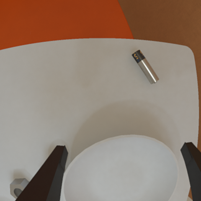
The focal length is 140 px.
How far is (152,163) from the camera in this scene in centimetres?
17.5

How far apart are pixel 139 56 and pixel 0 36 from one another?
234 millimetres

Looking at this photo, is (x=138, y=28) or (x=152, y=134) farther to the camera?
(x=138, y=28)

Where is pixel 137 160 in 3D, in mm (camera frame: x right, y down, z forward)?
(53, 88, 178)

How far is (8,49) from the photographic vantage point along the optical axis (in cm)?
17.2

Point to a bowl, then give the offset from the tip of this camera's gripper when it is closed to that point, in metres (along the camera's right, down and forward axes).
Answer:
[122, 171], offset (0.008, 0.059, 0.065)

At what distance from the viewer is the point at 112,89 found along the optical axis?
18.1cm

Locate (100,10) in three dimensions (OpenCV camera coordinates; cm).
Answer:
(-0.2, -14.2, 18.2)

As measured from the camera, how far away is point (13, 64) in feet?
0.566

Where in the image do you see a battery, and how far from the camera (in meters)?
(145,66), 0.171 meters

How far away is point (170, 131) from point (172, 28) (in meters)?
0.414

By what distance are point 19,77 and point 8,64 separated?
3.3 centimetres

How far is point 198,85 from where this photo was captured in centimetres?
37.3

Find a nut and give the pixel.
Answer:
(18, 184)

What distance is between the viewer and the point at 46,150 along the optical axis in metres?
0.175

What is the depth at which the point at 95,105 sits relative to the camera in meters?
0.180

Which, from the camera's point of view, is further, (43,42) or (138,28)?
(138,28)

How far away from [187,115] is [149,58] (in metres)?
0.111

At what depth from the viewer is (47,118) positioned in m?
0.176
